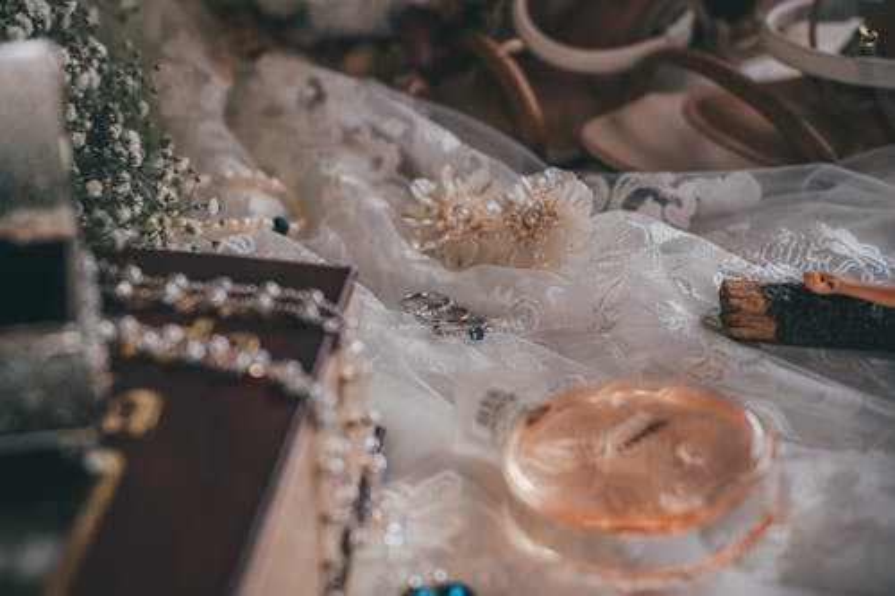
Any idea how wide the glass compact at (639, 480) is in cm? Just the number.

7

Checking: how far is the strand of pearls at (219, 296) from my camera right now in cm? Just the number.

46

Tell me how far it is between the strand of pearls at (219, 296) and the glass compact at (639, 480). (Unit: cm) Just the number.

15

